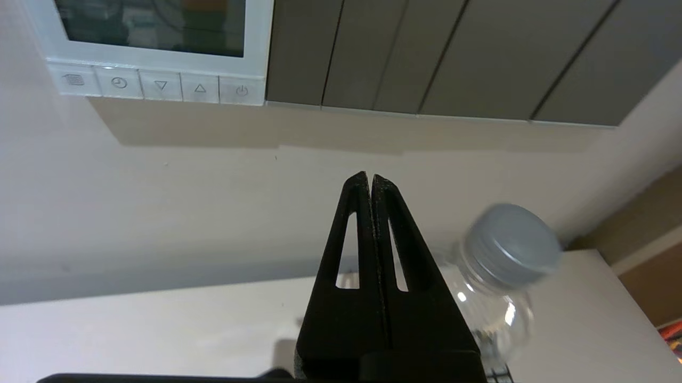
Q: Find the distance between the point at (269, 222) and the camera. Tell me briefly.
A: The point at (269, 222) sits about 0.274 meters away.
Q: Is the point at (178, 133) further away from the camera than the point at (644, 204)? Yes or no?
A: No.
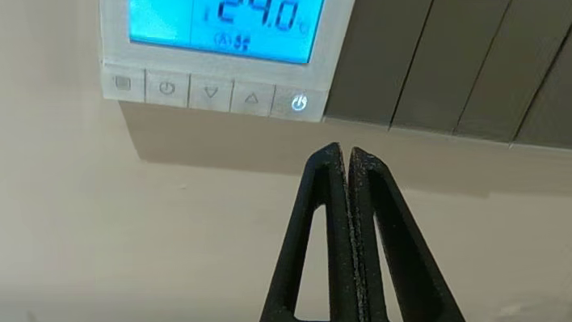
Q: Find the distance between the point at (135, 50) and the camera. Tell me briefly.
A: The point at (135, 50) sits about 0.189 meters away.
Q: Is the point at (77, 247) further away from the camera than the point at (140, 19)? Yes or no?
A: Yes.
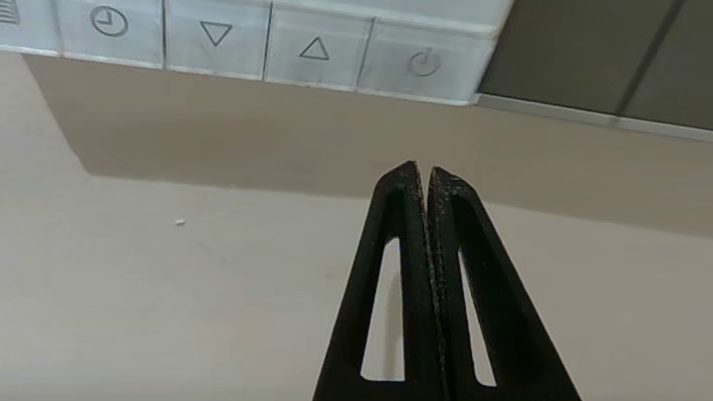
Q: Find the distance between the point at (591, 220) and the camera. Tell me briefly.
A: The point at (591, 220) sits about 0.169 meters away.
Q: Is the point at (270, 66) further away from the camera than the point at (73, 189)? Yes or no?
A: No.
